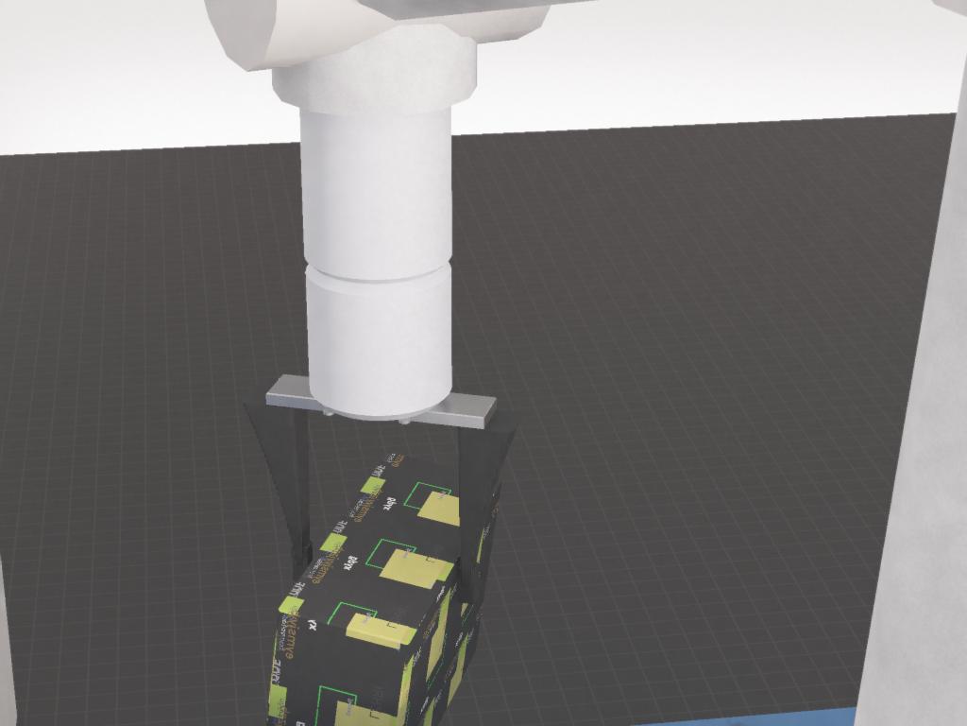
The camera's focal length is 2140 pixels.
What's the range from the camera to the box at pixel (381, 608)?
approximately 0.91 m
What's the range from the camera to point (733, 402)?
approximately 3.45 m
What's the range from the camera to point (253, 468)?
approximately 3.23 m
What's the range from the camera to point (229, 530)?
approximately 3.04 m
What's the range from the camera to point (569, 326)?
approximately 3.74 m
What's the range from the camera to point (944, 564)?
approximately 0.49 m
